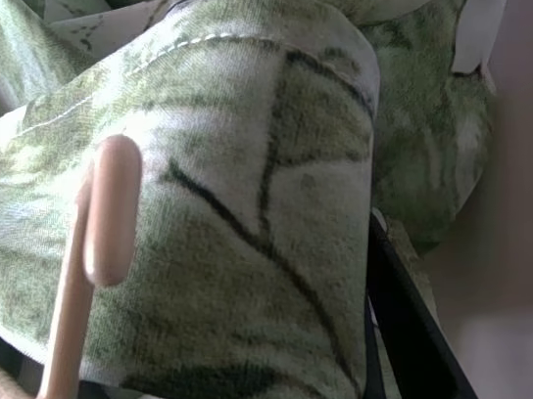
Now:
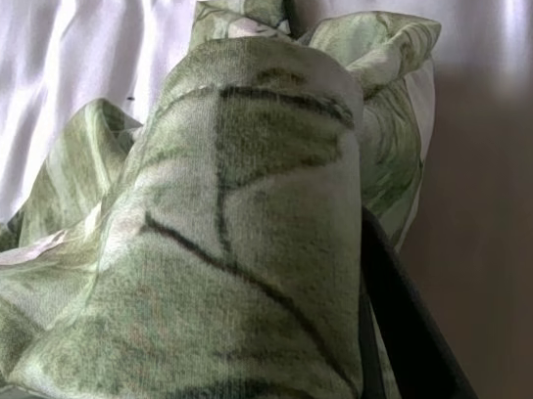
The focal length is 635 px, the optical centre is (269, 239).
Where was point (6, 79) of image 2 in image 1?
out of view
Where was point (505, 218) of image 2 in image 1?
[491, 77]
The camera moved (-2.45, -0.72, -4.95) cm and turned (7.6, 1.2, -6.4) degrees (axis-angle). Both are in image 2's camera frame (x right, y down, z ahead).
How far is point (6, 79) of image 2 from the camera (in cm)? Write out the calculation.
Same point in image 1: out of view, so can't triangulate
Depth ≈ 36.0 cm
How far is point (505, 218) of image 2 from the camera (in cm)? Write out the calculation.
Same point in image 1: (491, 77)
Lens distortion: small
Corrected for the turn = (491, 77) rotated by (-7.6, -1.2, 6.4) degrees = (483, 189)
Shift in y = 189 - 218 = -29 px
Pixels from centre = 189 - 239 = -50 px
Depth = (focal length * move down - pixels from centre * move ahead) / shift = (635 * (-0.72) - (-50) * (-4.95)) / (-29) = (-457.2 - 247.5) / (-29) = -704.7 / (-29) = 24.3 cm
